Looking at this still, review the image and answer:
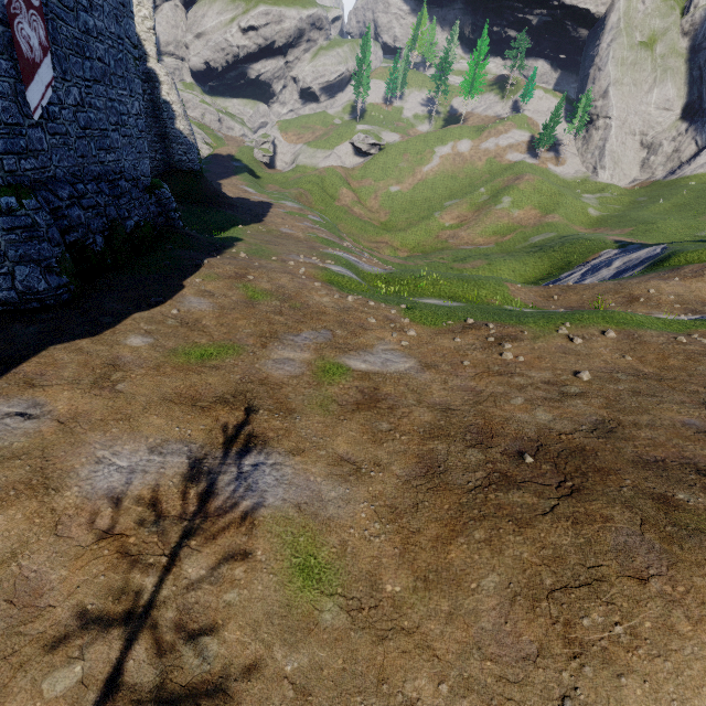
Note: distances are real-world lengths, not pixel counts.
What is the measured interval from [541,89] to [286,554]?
102460mm

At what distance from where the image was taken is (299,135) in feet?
254

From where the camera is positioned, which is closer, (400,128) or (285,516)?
(285,516)

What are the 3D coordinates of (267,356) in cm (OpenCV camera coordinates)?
(-226, 10, 935)

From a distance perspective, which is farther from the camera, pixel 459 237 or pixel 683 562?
pixel 459 237

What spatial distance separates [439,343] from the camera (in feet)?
37.0

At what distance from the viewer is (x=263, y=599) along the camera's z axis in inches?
183

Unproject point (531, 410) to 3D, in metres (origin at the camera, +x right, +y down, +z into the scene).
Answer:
(3.85, 1.25, 7.62)

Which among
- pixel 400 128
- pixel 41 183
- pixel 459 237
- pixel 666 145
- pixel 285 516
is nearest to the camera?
pixel 285 516

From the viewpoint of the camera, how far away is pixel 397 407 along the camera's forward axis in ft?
26.7

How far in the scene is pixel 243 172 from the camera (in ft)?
188

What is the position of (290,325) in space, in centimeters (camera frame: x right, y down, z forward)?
(-194, -84, 1100)

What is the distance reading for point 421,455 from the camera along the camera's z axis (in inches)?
267

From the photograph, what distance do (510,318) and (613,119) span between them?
3094 inches

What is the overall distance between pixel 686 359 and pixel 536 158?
7528 centimetres

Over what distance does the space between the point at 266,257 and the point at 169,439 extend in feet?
44.0

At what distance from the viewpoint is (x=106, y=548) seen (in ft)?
15.8

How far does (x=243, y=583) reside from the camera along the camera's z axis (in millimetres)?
4766

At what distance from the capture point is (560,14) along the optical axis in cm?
7494

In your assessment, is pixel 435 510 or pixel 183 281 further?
pixel 183 281

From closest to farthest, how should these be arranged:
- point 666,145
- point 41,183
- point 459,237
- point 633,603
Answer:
point 633,603, point 41,183, point 459,237, point 666,145

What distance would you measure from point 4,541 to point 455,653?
19.3ft

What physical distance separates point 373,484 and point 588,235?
4844 cm
